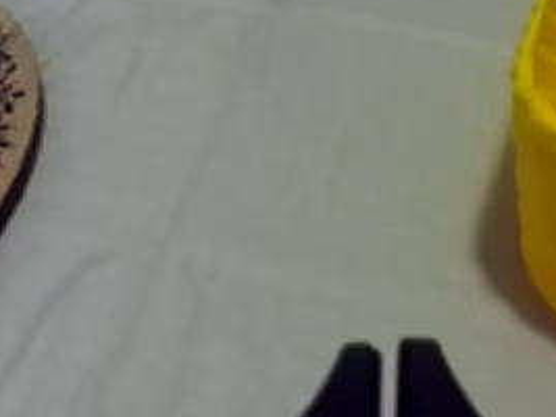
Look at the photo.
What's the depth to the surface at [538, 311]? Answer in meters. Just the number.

0.322

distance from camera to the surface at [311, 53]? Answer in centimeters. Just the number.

43.0

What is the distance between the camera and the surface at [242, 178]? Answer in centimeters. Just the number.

36.8

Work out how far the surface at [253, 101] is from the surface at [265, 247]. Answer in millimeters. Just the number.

93

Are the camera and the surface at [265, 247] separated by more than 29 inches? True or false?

False.

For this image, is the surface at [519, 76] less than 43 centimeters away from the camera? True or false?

True.

